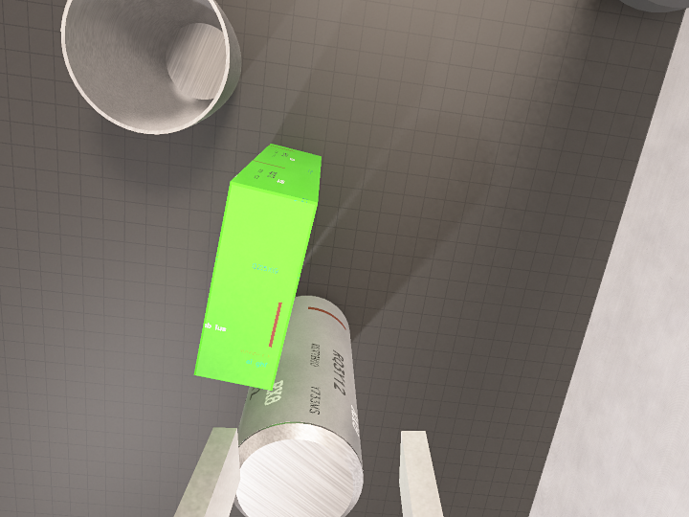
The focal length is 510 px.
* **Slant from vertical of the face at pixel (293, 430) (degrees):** 45°
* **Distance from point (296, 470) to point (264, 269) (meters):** 0.08m
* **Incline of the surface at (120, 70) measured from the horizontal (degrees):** 83°
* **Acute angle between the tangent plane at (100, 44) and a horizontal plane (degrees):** 85°
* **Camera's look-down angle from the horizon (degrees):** 72°
